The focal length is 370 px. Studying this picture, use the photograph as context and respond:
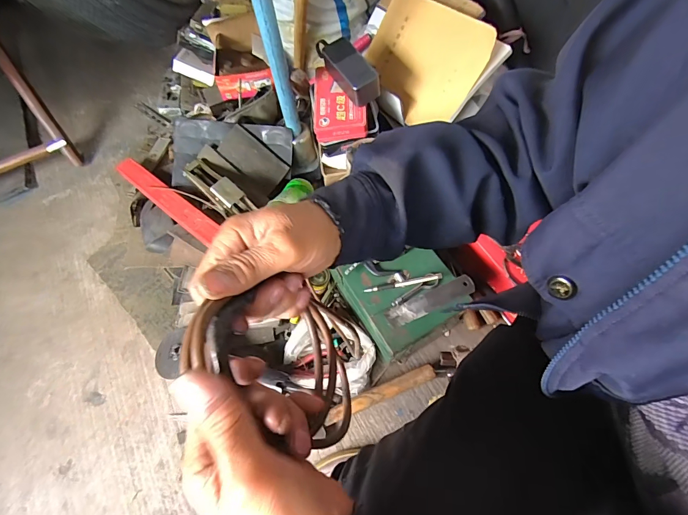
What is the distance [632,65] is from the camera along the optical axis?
0.680 feet

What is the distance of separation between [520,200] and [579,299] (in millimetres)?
89

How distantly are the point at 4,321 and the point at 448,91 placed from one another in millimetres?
967

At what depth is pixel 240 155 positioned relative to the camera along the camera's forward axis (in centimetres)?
74.0

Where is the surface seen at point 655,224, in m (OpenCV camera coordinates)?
(0.165, -0.018, 0.196)

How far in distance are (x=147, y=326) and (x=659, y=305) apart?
79.7cm

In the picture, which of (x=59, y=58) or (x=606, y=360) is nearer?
(x=606, y=360)

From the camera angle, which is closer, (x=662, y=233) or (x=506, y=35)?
(x=662, y=233)

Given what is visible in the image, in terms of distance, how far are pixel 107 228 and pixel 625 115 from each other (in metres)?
0.923

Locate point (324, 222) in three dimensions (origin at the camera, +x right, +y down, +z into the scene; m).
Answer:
(-0.014, -0.025, 0.257)

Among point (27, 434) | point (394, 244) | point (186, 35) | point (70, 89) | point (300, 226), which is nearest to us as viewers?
point (300, 226)

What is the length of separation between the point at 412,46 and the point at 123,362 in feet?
2.631

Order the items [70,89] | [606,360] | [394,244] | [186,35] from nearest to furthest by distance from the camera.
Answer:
1. [606,360]
2. [394,244]
3. [186,35]
4. [70,89]

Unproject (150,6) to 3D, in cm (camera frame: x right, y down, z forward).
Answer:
(-39.2, -51.0, 74.0)

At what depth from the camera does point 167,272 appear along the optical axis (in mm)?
780

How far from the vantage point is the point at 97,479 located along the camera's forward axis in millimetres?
648

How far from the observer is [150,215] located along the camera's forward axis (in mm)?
787

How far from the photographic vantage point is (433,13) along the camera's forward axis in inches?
23.94

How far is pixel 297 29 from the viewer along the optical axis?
2.201 ft

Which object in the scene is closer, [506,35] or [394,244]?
[394,244]

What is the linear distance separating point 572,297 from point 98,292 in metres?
0.843

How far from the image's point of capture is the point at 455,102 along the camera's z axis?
643mm

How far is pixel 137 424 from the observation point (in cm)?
67.2
